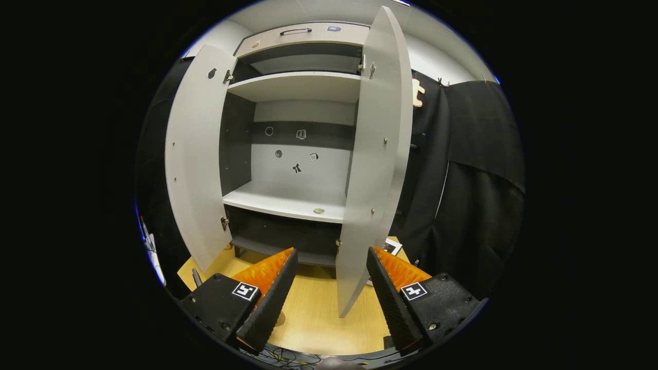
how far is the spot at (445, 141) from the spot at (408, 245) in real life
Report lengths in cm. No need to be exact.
Straight line: 102 cm.
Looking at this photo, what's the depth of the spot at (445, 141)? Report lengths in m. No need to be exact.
Somewhere near 0.80 m.
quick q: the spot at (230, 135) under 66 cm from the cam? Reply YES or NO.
YES.
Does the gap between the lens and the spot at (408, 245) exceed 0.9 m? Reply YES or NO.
YES.
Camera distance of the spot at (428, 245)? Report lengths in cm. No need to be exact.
Its depth is about 103 cm.
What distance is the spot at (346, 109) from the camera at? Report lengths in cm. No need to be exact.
It's roughly 57 cm from the lens.
